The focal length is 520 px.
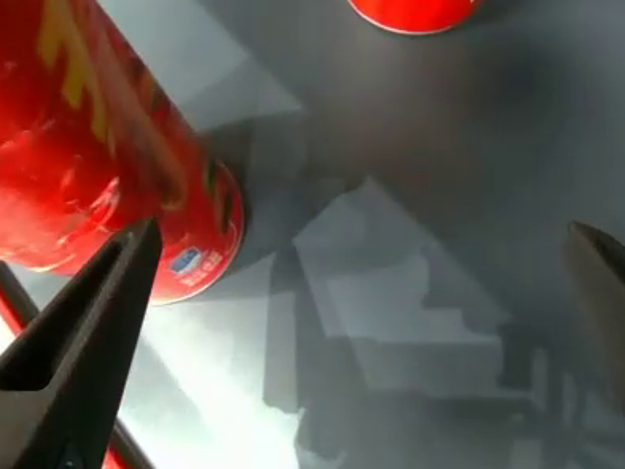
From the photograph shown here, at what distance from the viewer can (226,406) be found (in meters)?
0.210

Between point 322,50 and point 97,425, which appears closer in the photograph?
point 97,425

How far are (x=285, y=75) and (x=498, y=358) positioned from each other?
0.163 m

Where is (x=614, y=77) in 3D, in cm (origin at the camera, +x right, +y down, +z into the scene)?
(14.3, -7.4, 24.2)

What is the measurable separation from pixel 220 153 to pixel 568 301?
168 mm

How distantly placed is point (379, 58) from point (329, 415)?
0.168 metres

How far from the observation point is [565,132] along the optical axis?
236mm

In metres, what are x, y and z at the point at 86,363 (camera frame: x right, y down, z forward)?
(-0.035, 0.020, 0.081)

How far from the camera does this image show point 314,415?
0.672 ft

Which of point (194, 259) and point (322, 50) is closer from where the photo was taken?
point (194, 259)

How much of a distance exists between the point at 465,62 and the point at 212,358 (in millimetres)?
181

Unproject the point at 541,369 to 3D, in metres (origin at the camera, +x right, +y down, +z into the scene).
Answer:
(0.093, 0.055, 0.205)

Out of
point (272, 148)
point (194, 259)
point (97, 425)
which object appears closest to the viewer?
point (97, 425)

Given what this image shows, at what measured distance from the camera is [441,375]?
20.6 cm

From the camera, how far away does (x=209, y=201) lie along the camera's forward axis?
0.606ft

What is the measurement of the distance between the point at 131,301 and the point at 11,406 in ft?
0.112

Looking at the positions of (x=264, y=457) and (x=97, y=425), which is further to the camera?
(x=264, y=457)

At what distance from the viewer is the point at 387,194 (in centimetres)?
23.2

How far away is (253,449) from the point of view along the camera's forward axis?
0.667ft

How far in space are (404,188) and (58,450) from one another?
0.185 metres

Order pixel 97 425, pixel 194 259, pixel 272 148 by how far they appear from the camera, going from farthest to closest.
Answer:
pixel 272 148
pixel 194 259
pixel 97 425

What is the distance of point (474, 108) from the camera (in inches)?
9.55

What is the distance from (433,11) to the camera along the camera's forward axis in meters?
0.233
